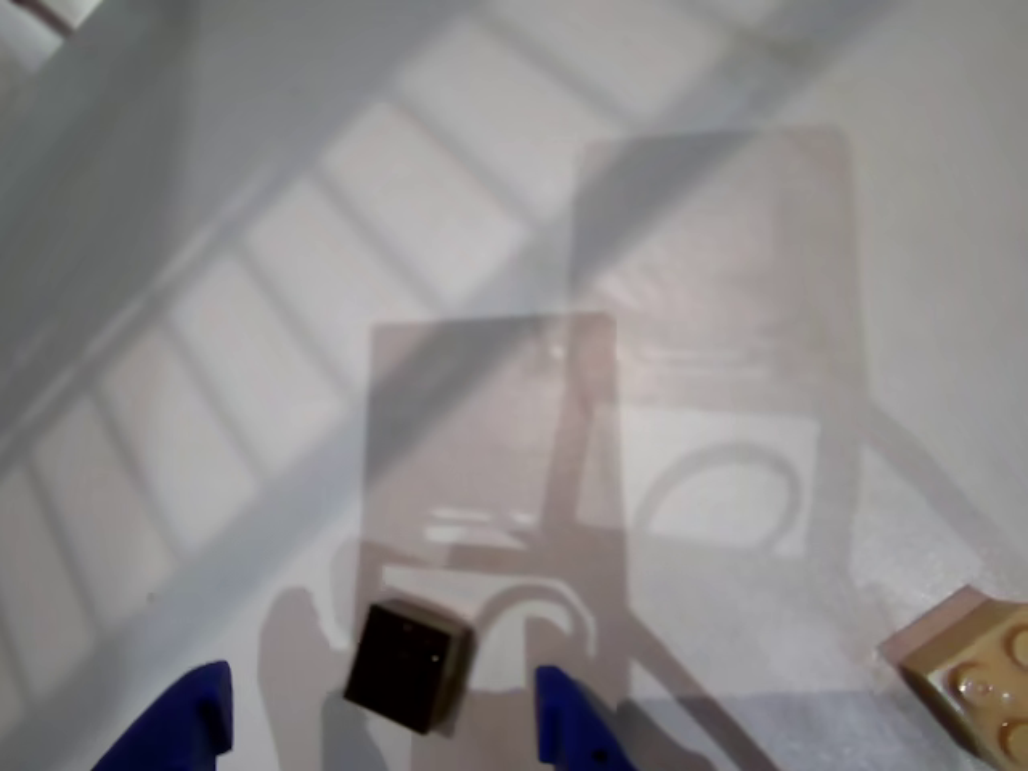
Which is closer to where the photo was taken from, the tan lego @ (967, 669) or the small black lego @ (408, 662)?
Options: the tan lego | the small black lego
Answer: the tan lego
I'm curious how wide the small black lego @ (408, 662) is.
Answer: 0.8 inches.
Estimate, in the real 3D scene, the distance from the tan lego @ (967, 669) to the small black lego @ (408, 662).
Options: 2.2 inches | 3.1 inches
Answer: 3.1 inches
